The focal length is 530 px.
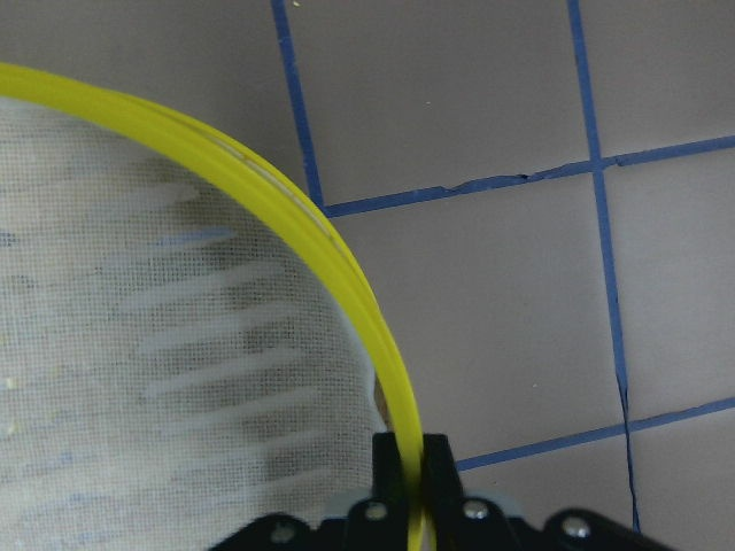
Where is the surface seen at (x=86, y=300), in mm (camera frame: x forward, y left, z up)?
(160, 85, -7)

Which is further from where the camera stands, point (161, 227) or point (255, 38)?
point (255, 38)

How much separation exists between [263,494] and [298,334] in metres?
0.056

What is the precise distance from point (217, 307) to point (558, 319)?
1.198 feet

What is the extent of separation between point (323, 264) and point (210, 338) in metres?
0.055

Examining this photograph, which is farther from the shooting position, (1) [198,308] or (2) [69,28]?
(2) [69,28]

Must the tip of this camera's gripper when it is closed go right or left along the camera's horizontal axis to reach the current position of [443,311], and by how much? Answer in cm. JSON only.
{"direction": "right", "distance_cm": 5.0}

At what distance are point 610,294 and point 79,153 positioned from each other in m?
0.432

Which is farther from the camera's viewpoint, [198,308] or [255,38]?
[255,38]

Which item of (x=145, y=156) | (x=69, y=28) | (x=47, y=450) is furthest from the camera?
(x=69, y=28)

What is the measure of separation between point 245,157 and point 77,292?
64mm

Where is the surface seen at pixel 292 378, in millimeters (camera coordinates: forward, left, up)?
(167, 24, -32)

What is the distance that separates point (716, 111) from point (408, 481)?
0.468m

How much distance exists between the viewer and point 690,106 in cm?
45.2

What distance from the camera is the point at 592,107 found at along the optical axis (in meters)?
0.442

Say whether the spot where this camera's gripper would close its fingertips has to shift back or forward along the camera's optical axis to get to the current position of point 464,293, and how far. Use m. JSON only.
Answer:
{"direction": "forward", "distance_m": 0.288}

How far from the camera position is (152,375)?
0.166 metres

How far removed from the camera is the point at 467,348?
45.4 centimetres

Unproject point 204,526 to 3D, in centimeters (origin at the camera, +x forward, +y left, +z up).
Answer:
(17.6, 5.4, -8.3)

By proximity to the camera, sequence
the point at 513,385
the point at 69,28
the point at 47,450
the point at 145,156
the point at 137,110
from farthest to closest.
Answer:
the point at 513,385 → the point at 69,28 → the point at 47,450 → the point at 145,156 → the point at 137,110

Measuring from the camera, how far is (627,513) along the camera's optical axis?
492mm

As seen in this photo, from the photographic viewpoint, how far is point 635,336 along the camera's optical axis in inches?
18.57

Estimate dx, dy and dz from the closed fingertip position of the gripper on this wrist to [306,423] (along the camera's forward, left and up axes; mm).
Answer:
(10, 32, 11)

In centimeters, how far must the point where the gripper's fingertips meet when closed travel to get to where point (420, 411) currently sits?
30.4

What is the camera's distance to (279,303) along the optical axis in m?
0.161

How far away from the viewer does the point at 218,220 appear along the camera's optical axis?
0.506 ft

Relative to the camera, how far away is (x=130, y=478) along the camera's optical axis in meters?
0.172
